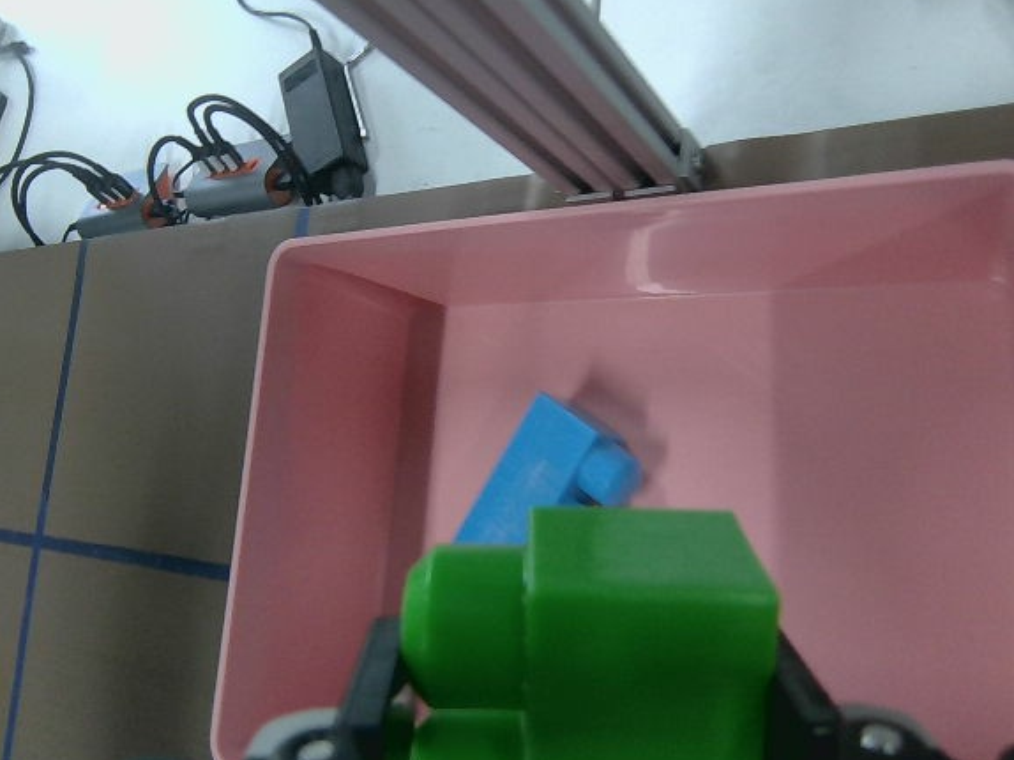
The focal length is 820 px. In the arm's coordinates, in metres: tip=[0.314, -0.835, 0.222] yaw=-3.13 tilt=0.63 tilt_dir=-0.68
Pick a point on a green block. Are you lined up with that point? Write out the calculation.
Green block: pixel (596, 646)
Going straight down, the gripper lands at: (571, 656)
Offset right in the image ≈ 0.024 m
Offset up in the image ≈ 0.005 m
Image right, in the arm's axes = (cos(yaw), sin(yaw)) = (cos(-3.13), sin(-3.13)) = (-1.000, -0.012)
Image up, in the arm's axes = (-sin(yaw), cos(yaw)) = (0.012, -1.000)
Move = offset right × image right + offset up × image up = 0.024 × (-1.000, -0.012) + 0.005 × (0.012, -1.000) = (-0.024, -0.005) m
Goal = tip + move = (0.314, -0.835) + (-0.024, -0.005) = (0.290, -0.840) m
Length of the move = √((-0.024)² + (-0.005)²) = 0.025 m
Lined up (within 0.02 m)? 0.025 ≥ 0.02, so no
